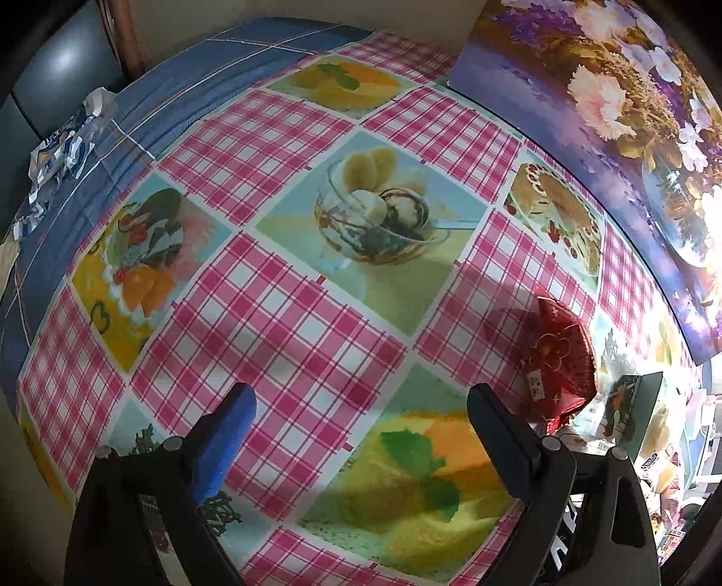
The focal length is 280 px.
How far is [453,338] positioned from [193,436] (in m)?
0.137

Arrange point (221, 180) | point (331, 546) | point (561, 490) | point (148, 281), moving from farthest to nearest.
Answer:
point (221, 180) → point (148, 281) → point (331, 546) → point (561, 490)

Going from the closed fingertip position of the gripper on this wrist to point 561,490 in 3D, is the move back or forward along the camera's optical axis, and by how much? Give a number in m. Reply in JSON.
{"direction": "back", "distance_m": 0.085}

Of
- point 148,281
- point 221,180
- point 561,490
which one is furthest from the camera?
point 221,180

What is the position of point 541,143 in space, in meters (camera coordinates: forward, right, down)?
(0.213, 0.198, -0.182)

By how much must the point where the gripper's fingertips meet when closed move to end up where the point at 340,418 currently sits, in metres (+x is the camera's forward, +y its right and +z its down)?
(0.005, -0.010, 0.022)

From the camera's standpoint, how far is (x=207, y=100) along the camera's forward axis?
0.625ft

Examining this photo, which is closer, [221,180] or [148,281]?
[148,281]

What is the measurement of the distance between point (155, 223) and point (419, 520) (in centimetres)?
25.9

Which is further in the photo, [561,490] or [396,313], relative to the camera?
[396,313]

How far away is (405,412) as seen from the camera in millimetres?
139

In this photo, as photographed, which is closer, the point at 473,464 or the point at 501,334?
the point at 473,464

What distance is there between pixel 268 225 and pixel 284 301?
5.1 centimetres

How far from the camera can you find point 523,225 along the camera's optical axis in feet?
0.589

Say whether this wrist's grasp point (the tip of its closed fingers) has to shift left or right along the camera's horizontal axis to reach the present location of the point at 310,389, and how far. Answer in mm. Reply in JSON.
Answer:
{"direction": "left", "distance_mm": 25}

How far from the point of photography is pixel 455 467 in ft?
0.436

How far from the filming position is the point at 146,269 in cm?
14.3

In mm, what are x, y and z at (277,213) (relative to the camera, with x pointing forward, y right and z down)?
(161, -52, -60)

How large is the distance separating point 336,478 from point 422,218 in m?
0.164

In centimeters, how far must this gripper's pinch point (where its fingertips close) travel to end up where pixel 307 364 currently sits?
2.9

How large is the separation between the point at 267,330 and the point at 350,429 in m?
0.068

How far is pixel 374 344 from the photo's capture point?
5.79 inches

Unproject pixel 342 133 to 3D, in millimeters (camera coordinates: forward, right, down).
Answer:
(185, -13, -139)

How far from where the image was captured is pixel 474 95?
217mm

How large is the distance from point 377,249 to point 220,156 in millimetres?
144

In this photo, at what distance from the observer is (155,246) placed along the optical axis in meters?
0.148

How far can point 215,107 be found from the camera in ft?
0.614
